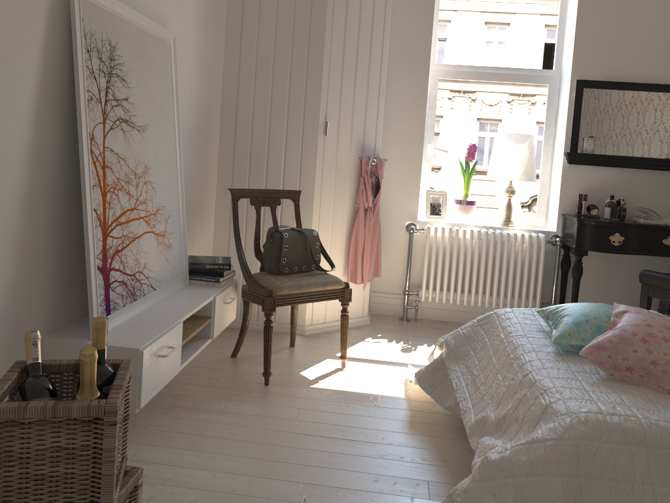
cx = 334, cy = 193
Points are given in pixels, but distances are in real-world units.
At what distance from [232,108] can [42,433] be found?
8.26 feet

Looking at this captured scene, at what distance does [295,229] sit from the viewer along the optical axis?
117 inches

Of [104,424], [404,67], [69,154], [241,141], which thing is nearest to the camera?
[104,424]

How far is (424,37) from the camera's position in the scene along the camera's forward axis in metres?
4.00

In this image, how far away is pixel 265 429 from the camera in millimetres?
2289

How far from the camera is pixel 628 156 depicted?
3835mm

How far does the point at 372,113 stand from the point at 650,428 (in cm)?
263

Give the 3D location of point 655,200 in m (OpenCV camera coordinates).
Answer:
(2.16, 0.05, 3.89)

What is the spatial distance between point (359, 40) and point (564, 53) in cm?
157

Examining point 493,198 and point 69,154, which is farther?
point 493,198

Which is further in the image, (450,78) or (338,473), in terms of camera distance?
(450,78)

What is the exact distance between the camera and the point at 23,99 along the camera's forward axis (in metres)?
1.68

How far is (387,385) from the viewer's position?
111 inches

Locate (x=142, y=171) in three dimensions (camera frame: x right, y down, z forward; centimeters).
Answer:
(-76, -8, 228)

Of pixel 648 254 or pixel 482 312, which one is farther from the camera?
pixel 482 312

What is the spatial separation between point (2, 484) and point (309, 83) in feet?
8.66

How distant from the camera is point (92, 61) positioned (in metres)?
1.94

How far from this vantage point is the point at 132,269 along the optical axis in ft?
7.12

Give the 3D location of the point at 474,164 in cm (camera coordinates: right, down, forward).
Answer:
(98, -20, 405)

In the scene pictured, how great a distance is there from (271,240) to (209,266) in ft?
1.08

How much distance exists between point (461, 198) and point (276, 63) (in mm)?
1730

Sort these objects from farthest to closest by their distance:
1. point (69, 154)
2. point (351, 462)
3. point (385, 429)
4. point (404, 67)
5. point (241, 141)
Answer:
point (404, 67) → point (241, 141) → point (385, 429) → point (351, 462) → point (69, 154)

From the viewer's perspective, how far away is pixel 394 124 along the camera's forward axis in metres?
4.05
